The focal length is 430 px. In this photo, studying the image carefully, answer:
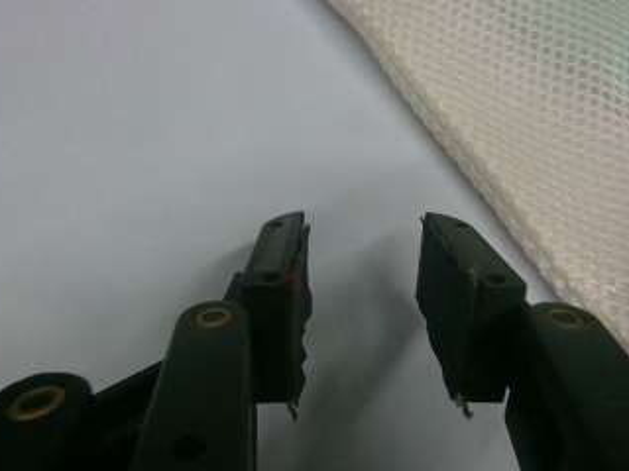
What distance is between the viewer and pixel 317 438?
10.0 cm

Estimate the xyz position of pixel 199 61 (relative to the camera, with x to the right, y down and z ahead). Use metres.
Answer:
(-0.040, -0.061, 0.150)

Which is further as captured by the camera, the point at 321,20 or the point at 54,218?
the point at 321,20

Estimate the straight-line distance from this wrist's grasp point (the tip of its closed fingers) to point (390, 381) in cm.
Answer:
3.1

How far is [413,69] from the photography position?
140 millimetres

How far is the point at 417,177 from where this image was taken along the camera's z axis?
131 millimetres

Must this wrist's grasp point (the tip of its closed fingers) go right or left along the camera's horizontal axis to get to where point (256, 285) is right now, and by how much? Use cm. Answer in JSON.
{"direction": "left", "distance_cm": 2.2}

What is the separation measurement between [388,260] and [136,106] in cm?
9.5

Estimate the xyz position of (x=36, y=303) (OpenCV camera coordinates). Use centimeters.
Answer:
(-7.3, 1.8, 11.3)

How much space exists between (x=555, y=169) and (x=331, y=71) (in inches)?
3.17

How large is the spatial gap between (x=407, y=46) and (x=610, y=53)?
0.071 metres

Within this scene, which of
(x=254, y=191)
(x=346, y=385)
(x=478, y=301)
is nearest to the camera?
(x=478, y=301)

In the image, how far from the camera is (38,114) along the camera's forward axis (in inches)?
5.45

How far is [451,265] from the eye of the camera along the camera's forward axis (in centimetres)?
8.2

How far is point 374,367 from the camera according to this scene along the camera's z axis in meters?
0.107

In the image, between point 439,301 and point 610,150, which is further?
point 610,150

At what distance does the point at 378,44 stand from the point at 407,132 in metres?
0.033

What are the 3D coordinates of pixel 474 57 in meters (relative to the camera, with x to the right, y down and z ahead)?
(0.055, -0.061, 0.144)

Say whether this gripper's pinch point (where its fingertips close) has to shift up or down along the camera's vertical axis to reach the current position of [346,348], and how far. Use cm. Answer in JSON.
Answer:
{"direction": "down", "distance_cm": 2.1}

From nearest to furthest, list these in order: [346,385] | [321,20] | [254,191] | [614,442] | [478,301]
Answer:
1. [614,442]
2. [478,301]
3. [346,385]
4. [254,191]
5. [321,20]

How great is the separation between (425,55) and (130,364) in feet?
0.424

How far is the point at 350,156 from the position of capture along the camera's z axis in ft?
0.440

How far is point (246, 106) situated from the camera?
0.465 feet

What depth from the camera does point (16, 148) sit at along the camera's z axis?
0.133 m

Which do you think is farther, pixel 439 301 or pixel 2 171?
pixel 2 171

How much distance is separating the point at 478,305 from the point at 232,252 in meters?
0.070

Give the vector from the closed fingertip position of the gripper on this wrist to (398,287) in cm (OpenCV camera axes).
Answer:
(1.1, 0.7, 0.3)
